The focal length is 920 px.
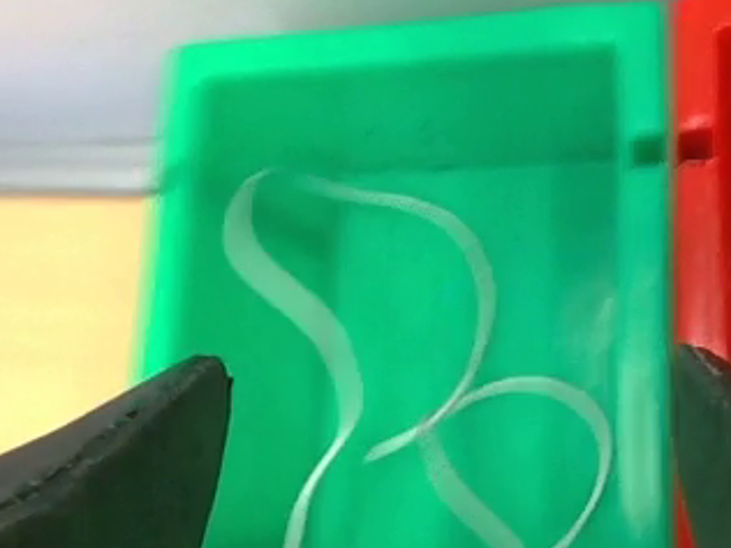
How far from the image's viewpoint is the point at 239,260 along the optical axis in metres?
0.256

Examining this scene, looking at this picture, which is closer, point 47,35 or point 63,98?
point 47,35

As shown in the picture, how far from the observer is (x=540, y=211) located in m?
0.267

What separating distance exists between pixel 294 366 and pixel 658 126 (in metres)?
0.135

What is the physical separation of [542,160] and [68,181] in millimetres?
173

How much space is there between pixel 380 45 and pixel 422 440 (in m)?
0.114

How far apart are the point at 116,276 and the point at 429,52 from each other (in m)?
0.153

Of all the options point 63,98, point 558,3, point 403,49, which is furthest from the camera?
point 63,98

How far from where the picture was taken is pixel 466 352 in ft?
0.879

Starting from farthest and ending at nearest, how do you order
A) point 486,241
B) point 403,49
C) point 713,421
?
point 486,241
point 403,49
point 713,421

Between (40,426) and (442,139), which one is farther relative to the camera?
(40,426)

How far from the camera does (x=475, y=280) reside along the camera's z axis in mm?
271

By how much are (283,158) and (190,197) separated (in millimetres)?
41

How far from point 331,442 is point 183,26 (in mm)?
135

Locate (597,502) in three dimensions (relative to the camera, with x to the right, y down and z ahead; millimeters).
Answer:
(63, 62, 242)

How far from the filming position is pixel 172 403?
0.419ft

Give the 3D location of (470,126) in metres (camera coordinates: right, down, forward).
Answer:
(0.029, -0.040, 0.246)

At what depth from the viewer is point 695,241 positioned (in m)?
0.182

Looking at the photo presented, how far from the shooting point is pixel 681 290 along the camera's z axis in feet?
0.591

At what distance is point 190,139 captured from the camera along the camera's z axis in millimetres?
235

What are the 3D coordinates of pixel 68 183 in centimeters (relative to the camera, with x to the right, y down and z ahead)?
(-10.4, -3.2, 33.8)

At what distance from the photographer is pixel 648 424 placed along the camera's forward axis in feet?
0.569

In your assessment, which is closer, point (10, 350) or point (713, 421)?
point (713, 421)
